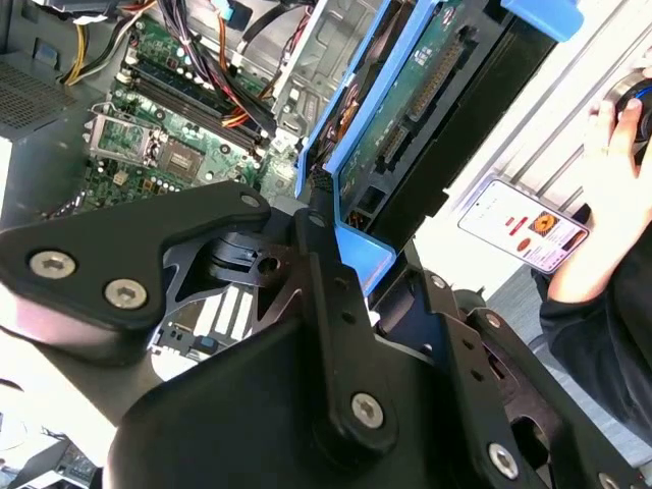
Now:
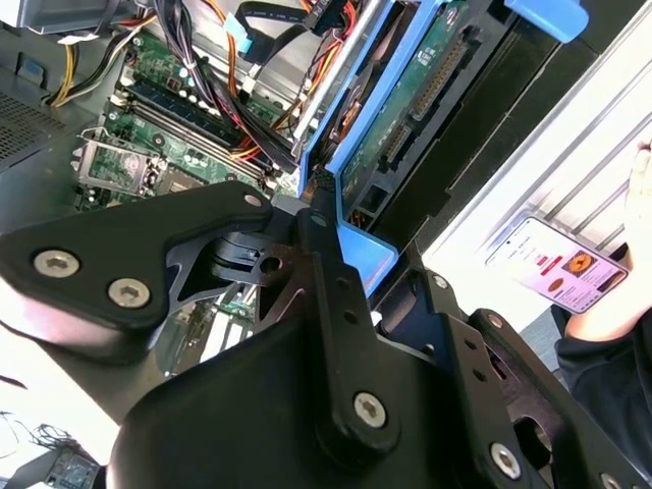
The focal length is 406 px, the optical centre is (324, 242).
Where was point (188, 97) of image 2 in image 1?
[185, 74]
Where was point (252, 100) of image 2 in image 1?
[241, 76]
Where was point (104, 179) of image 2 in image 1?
[112, 151]
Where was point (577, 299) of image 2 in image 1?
[544, 258]
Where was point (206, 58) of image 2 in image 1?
[199, 36]
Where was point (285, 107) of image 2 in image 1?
[269, 80]
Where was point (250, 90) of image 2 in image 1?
[238, 64]
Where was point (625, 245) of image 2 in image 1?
[585, 206]
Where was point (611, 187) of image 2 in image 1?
[568, 151]
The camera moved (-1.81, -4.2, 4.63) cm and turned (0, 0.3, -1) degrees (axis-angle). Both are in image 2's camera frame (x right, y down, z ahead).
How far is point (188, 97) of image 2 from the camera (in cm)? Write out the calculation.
In image 1: (185, 74)
Lens distortion: small
With the camera's turn undone = (185, 74) rotated by (0, -0.3, 1) degrees = (186, 71)
Shift in y = 71 - 97 = -26 px
Pixels from centre = 71 - 242 = -171 px
Depth = (focal length * move down - pixels from centre * move ahead) / shift = (406 * (-4.2) - (-171) * 4.63) / (-26) = (-1705.2 - (-791.73)) / (-26) = -913.47 / (-26) = 35.1 cm
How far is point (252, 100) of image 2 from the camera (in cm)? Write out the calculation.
In image 1: (241, 76)
Lens distortion: small
With the camera's turn undone = (241, 76) rotated by (0, -0.3, 1) degrees = (242, 74)
Shift in y = 74 - 100 = -26 px
Pixels from centre = 74 - 242 = -168 px
Depth = (focal length * move down - pixels from centre * move ahead) / shift = (406 * (-4.2) - (-168) * 4.63) / (-26) = (-1705.2 - (-777.84)) / (-26) = -927.36 / (-26) = 35.7 cm
